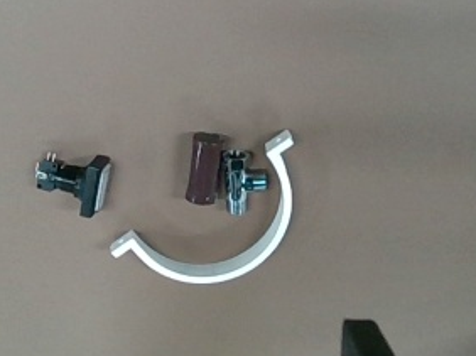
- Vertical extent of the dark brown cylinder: 0.024 meters
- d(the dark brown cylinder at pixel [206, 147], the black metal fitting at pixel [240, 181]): 0.046 meters
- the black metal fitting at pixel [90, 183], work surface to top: 0.027 meters
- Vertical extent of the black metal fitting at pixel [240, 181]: 0.018 meters
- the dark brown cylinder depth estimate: 0.583 meters
